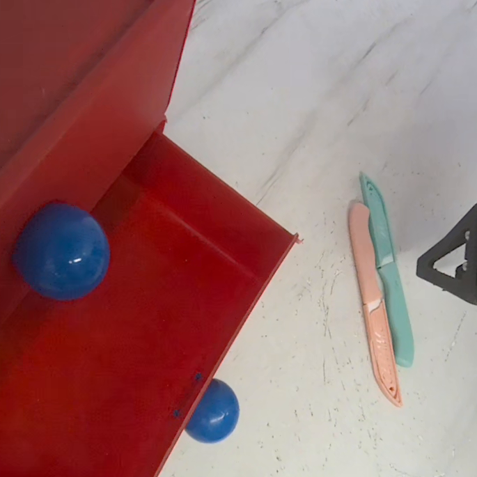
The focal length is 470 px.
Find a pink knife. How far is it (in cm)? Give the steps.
Location: (359, 215)
Edge pixels: (355, 202), (390, 400)
Size in pixels = √((390 − 355)² + (400 − 202)²) = 201 px
Physical size ≈ 16.7 cm
Distance = focal length × physical size ÷ size in pixels = 470 × 16.7 ÷ 201 = 39.0 cm
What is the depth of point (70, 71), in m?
0.141
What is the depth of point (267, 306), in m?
0.386
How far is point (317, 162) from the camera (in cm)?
43.7
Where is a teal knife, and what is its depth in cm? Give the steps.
Location: (401, 329)
Edge pixels: (369, 178), (408, 366)
Size in pixels = √((408 − 369)² + (366 − 178)²) = 192 px
Physical size ≈ 16.8 cm
Distance = focal length × physical size ÷ size in pixels = 470 × 16.8 ÷ 192 = 41.1 cm
